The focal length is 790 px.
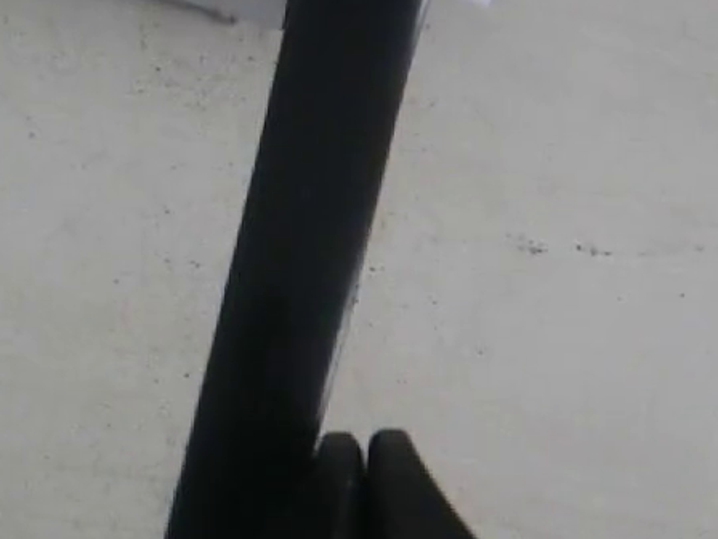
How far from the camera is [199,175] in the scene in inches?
7.32

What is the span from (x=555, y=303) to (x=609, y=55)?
0.063m

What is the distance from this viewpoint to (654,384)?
20.0 cm

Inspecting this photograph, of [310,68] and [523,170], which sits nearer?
[310,68]

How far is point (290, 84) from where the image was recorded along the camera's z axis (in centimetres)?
11.1

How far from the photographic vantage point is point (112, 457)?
184mm

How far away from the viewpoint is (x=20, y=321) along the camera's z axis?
181mm

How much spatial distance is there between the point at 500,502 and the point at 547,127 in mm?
94

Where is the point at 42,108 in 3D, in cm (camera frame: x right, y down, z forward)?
(-7.2, -3.7, 18.2)

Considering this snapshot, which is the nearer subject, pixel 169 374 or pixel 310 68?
pixel 310 68

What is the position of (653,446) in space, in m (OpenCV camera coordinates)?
(0.074, 0.045, 0.200)

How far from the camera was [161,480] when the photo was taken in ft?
0.609

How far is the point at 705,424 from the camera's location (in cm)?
20.2

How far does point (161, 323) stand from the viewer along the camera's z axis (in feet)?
0.607

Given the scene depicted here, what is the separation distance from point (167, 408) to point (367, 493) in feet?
0.325

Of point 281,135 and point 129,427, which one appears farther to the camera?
point 129,427

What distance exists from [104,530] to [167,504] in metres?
0.015

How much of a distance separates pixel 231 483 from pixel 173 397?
0.081m

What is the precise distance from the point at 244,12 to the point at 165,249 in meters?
0.056

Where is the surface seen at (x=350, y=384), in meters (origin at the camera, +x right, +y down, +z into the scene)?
(-0.002, 0.028, 0.191)

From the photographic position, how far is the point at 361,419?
19.1 cm
